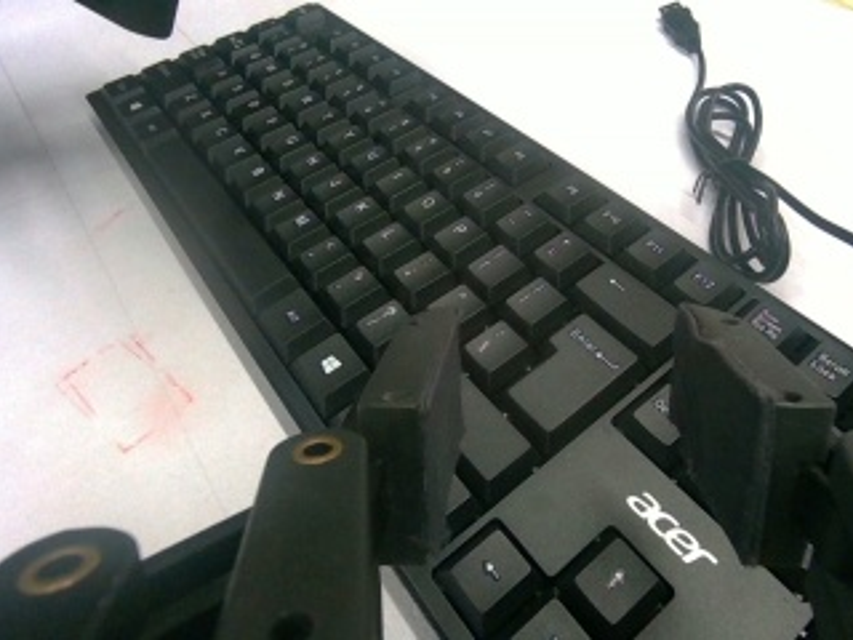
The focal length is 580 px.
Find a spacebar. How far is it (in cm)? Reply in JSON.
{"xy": [257, 273], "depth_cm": 18.7}
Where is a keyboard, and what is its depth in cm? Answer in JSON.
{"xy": [361, 206], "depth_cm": 20.2}
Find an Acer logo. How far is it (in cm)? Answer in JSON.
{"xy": [643, 505], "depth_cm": 13.6}
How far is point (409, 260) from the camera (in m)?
0.190
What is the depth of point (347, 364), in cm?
16.2
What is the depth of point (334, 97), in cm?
25.0
